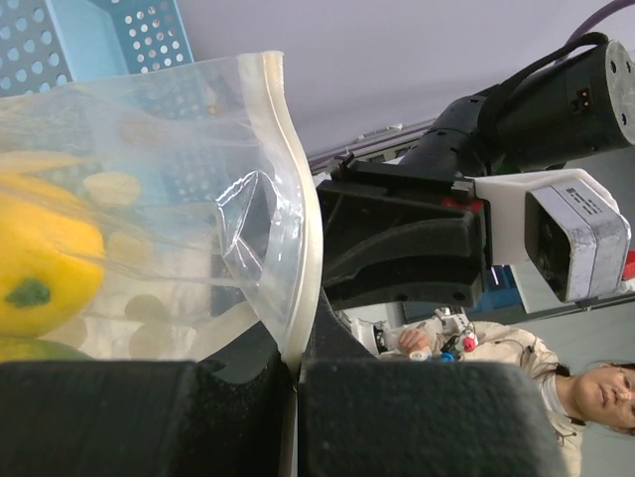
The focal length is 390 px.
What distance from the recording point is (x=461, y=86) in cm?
83.1

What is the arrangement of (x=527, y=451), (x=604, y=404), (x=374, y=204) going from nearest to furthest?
(x=527, y=451) < (x=374, y=204) < (x=604, y=404)

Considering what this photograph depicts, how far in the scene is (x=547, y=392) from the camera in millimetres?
1109

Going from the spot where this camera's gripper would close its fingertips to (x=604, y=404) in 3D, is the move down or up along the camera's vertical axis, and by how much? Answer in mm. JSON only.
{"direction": "down", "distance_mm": 393}

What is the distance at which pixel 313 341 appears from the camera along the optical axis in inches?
3.51

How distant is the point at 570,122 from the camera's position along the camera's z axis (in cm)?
20.4

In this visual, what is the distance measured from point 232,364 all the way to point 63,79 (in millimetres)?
295

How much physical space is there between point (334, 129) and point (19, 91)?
686 mm

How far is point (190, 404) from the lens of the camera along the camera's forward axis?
3.2 centimetres

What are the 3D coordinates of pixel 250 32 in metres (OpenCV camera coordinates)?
(-0.122, -0.365, 0.667)

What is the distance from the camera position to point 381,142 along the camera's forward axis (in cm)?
92.1

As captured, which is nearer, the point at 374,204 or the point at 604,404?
the point at 374,204

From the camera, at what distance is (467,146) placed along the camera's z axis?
0.240 metres

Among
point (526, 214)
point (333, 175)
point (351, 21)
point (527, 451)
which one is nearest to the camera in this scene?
point (527, 451)

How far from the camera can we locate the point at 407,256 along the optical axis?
214 mm

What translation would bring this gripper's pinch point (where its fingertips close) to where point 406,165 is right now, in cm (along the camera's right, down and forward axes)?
(5.6, -6.3, 7.2)

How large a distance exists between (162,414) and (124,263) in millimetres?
240

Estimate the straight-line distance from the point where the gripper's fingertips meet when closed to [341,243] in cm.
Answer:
6.8

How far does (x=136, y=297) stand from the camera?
0.239m

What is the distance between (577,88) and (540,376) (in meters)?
1.188

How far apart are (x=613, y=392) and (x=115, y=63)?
1260 mm

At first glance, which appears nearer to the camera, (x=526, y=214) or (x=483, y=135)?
(x=526, y=214)

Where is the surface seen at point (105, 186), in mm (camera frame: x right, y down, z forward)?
(-144, -38, 258)

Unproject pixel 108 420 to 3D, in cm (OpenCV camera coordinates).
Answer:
(-1.7, 1.4, 3.0)

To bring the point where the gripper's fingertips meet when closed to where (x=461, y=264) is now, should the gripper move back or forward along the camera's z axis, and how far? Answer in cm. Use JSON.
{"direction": "forward", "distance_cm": 5.9}

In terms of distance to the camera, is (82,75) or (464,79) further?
(464,79)

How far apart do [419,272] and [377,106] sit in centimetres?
71.6
